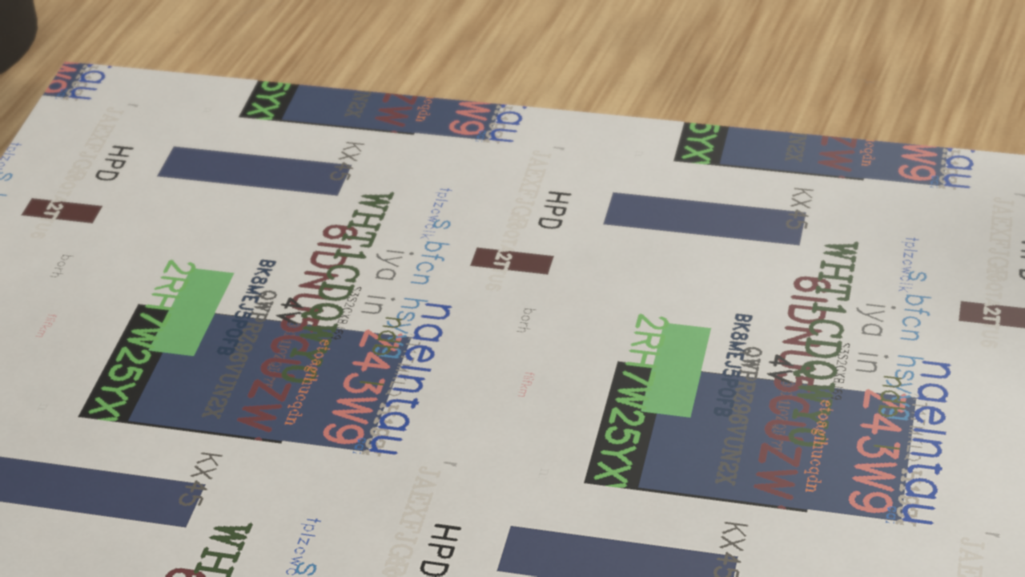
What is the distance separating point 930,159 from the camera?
1.488 ft

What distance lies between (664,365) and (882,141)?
0.083 m

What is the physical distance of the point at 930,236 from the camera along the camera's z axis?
435 mm

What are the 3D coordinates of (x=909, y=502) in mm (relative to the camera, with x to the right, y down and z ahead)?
(68, 37, 380)

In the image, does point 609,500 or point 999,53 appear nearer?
point 609,500

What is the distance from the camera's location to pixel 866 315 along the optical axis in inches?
16.43

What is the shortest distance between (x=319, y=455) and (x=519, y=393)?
39 mm

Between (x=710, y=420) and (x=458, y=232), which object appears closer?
(x=710, y=420)

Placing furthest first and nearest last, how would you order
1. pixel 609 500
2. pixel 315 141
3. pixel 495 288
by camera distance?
1. pixel 315 141
2. pixel 495 288
3. pixel 609 500

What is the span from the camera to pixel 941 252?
0.431 metres

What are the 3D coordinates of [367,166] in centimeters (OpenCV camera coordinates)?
(-3.0, -2.5, 46.0)

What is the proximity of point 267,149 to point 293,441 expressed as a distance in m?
0.089

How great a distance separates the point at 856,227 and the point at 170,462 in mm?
142

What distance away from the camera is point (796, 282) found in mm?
426

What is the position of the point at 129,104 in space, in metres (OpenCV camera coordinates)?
(-0.083, -0.040, 0.480)

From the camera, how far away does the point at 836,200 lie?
17.49 inches

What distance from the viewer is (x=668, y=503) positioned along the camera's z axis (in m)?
0.382

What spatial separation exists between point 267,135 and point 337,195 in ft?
0.089

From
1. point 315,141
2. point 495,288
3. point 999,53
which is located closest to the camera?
point 495,288

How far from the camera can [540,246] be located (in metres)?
0.437

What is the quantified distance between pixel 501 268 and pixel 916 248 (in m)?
0.081

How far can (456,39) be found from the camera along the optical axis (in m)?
0.512
